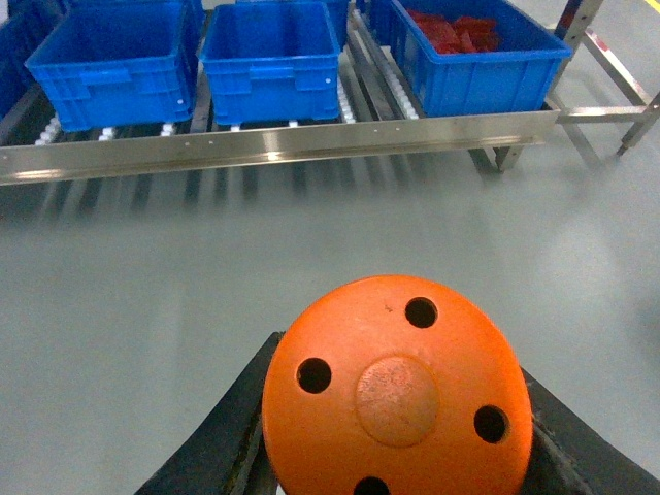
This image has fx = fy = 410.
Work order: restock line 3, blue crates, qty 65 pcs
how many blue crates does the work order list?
The work order lists 65 pcs.
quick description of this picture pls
An orange round part with dark holes sits in front of a black gripper over a grey floor, with blue crates on a metal conveyor along the top.
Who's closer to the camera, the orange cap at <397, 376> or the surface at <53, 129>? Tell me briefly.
The closer one is the orange cap at <397, 376>.
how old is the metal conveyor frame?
Can't tell from the photo.
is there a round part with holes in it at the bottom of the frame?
Yes, there's a round part with holes at the bottom.
